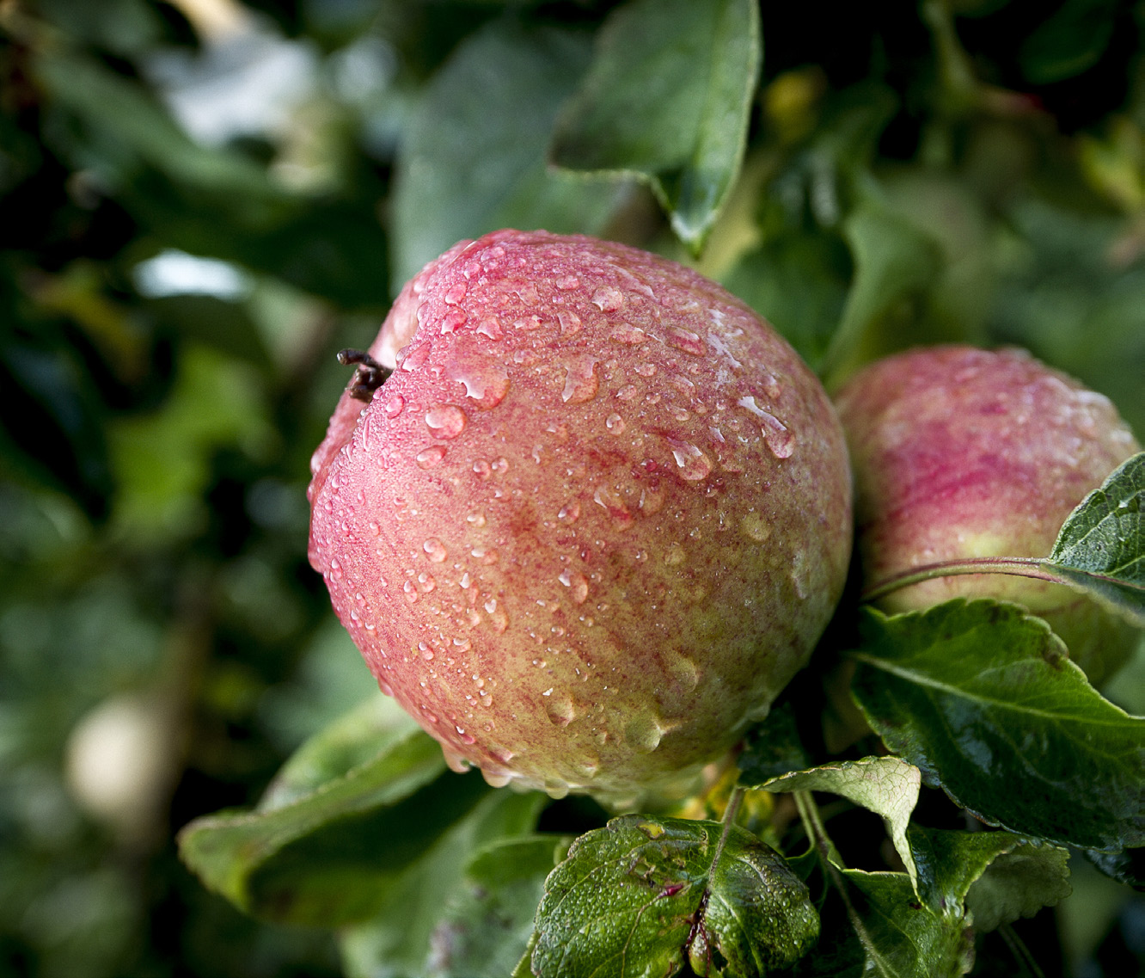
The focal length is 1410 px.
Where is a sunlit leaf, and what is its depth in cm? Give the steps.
Position in the image: (493, 147)
Edges: (395, 289), (555, 27)
Apparent size = √((555 − 395)² + (289 − 27)²) = 307 px
Real size ≈ 5.4 cm
Depth = focal length × real size / apparent size = 1410 × 5.4 / 307 = 24.8 cm
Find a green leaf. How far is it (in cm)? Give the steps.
Position in the image: (332, 835)
Edges: (209, 885), (476, 776)
Apparent size = √((476 − 209)² + (885 − 776)²) = 288 px
Real size ≈ 4.5 cm
Depth = focal length × real size / apparent size = 1410 × 4.5 / 288 = 22.0 cm
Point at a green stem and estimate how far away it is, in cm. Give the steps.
Position in the image: (961, 568)
Edges: (860, 595), (1041, 563)
Apparent size = √((1041 − 860)² + (595 − 563)²) = 184 px
Real size ≈ 2.3 cm
Depth = focal length × real size / apparent size = 1410 × 2.3 / 184 = 17.6 cm
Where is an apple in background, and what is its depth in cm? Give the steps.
Position in the image: (579, 514)
Edges: (492, 235), (671, 784)
Apparent size = √((671 − 492)² + (784 − 235)²) = 577 px
Real size ≈ 6.7 cm
Depth = focal length × real size / apparent size = 1410 × 6.7 / 577 = 16.4 cm
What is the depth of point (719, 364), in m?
0.169
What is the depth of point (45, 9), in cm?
31.6
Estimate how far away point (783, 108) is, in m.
0.270
